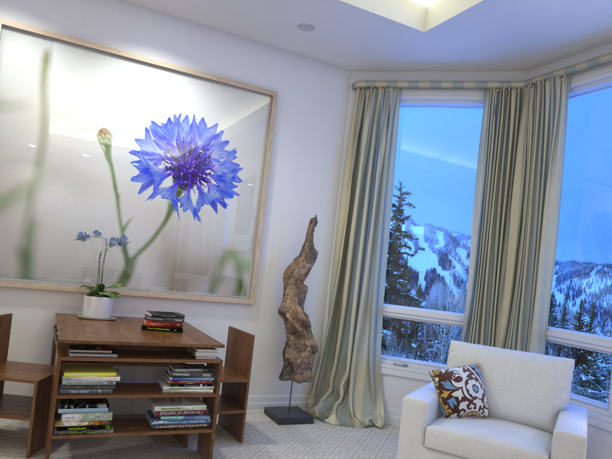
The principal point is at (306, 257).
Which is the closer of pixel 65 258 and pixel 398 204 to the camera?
pixel 65 258

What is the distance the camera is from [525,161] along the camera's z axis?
3.43m

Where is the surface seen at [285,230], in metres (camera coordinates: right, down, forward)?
(-0.14, -0.19, 3.72)

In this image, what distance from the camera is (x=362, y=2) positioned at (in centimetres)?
297

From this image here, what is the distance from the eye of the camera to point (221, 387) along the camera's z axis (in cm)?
355

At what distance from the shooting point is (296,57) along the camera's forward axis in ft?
12.2

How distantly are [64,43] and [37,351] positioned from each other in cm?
178

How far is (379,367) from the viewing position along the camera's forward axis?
3724 mm

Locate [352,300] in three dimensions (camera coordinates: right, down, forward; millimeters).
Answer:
(331, 303, 3731)

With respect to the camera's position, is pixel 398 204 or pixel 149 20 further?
pixel 398 204

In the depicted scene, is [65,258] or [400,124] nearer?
[65,258]

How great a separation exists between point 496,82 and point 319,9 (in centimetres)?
132

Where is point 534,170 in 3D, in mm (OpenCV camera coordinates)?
(1448, -558, 3360)

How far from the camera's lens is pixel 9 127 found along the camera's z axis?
2.94m

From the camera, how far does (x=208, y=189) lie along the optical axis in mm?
3455

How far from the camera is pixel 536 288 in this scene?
127 inches

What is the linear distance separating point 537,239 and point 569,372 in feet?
3.08

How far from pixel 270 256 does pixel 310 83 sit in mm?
1265

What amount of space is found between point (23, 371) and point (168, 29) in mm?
2177

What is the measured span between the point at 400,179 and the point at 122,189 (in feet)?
6.29

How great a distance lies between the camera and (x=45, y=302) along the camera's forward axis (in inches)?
120

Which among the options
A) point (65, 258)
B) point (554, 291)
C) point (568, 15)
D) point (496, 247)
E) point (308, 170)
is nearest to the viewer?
point (568, 15)

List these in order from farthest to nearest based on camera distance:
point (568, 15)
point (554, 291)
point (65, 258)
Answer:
point (554, 291)
point (65, 258)
point (568, 15)
